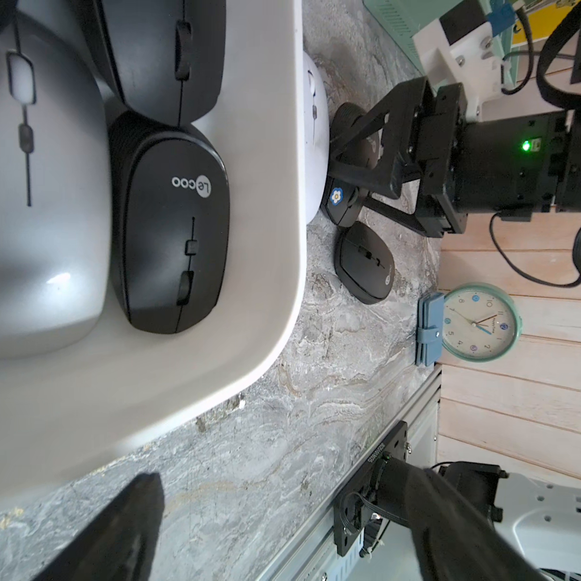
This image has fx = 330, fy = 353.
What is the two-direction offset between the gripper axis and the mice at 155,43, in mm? It's 45 millimeters left and 111 millimeters up in the gripper's frame.
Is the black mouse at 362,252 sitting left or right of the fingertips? For the black mouse at 362,252, it's right.
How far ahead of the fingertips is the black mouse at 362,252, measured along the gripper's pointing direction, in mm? About 223 millimeters, forward only.
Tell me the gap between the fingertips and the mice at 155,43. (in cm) I estimate 14.3 centimeters.
